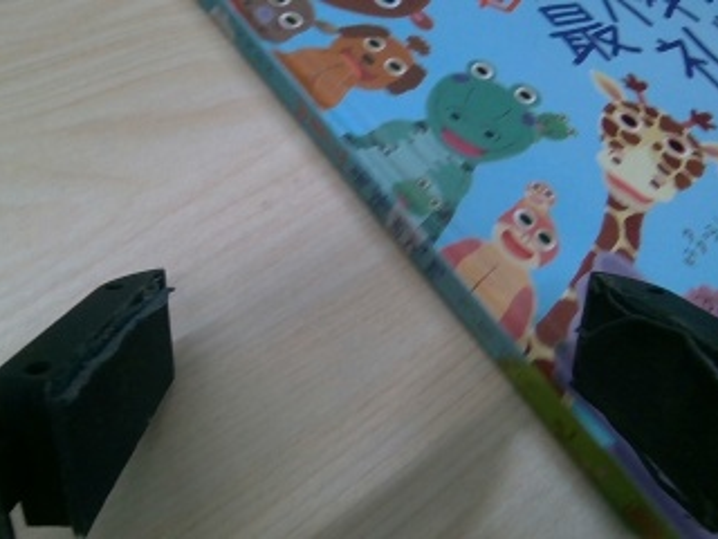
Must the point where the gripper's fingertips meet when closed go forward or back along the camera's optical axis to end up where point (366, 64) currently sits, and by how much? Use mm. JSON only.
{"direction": "forward", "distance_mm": 27}

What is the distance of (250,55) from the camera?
14.2cm

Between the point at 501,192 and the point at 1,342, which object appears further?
the point at 501,192

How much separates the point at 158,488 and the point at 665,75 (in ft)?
0.619

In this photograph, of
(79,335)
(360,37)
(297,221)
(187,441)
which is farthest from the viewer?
(360,37)

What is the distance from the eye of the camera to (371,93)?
0.449 ft

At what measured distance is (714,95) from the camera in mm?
163

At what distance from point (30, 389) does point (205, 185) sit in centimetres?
7.7

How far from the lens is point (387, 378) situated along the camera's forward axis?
111 millimetres

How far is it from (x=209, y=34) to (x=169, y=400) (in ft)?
0.362

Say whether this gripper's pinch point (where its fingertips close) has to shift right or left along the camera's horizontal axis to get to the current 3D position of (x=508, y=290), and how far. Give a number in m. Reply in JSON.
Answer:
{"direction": "right", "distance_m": 0.032}

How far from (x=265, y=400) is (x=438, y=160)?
0.075 m

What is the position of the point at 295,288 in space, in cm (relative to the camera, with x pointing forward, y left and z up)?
(11.6, 1.5, -0.5)

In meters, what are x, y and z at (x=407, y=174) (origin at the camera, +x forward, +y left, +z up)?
(0.127, -0.012, 0.025)

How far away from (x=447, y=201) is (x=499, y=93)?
44 millimetres

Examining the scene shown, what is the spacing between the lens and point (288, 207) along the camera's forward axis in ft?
0.412

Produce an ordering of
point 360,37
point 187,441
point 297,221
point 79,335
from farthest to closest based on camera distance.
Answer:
point 360,37, point 297,221, point 187,441, point 79,335

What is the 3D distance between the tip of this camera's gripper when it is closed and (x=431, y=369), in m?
0.021

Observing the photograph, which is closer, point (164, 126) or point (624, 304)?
point (624, 304)

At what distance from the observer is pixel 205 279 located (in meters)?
0.113

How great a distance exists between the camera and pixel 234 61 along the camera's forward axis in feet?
0.471

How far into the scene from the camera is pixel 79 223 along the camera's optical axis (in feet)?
0.367

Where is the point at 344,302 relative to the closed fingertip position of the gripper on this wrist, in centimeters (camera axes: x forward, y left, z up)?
(0.3, 0.6, 0.0)

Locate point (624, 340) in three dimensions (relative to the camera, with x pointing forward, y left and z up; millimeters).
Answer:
(83, -44, -12)

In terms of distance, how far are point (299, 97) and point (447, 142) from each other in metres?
0.042

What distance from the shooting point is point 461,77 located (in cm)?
14.5
